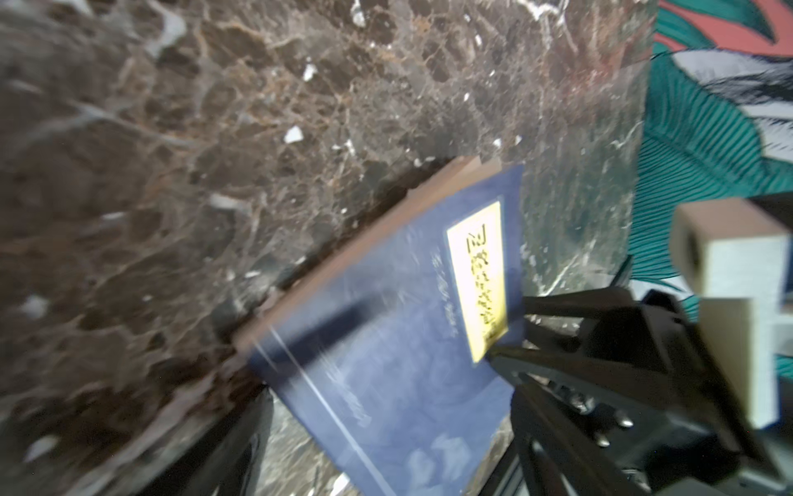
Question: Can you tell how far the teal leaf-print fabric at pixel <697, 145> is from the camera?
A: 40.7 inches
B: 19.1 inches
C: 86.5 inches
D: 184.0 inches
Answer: B: 19.1 inches

